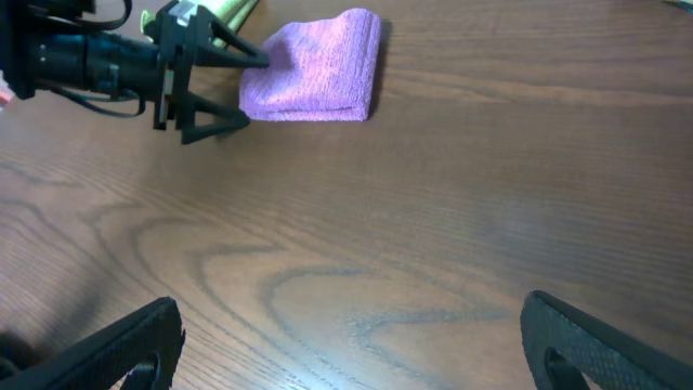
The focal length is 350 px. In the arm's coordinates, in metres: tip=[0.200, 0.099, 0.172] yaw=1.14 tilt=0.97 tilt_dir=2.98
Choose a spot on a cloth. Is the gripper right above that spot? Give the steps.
Cloth: pixel (314, 86)
Where the gripper would land: (437, 359)
Error right in the image ≈ -0.086 m
Error up in the image ≈ 0.250 m
Image right, in the arm's axes = (cos(yaw), sin(yaw)) = (cos(1.14), sin(1.14)) = (0.418, 0.909)
Image up, in the arm's axes = (-sin(yaw), cos(yaw)) = (-0.909, 0.418)
Move = error right · image right + error up · image up = -0.086 · (0.418, 0.909) + 0.250 · (-0.909, 0.418) = (-0.263, 0.026) m
Target = tip + move = (0.200, 0.099) + (-0.263, 0.026) = (-0.063, 0.125) m
Length of the move = √((-0.263)² + 0.026²) = 0.264 m
Lined up (within 0.02 m)? 0.264 ≥ 0.02, so no
